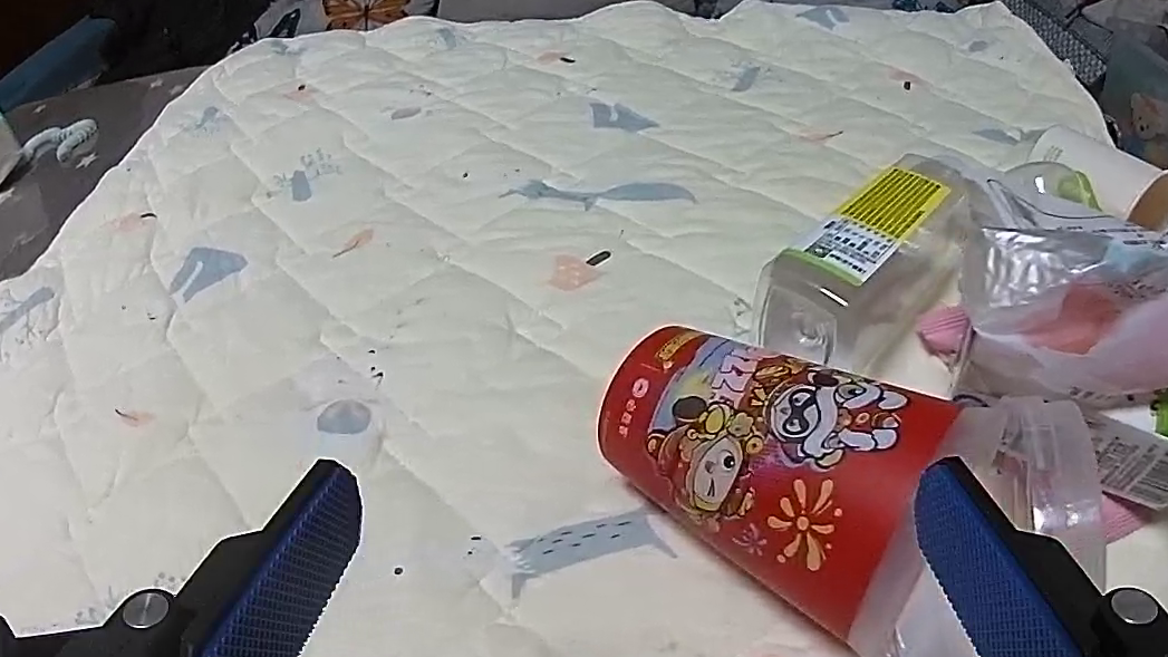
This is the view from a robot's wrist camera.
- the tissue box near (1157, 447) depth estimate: 0.179 metres.
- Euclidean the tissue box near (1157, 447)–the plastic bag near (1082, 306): 0.069 metres.
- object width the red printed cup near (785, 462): 0.061 metres.
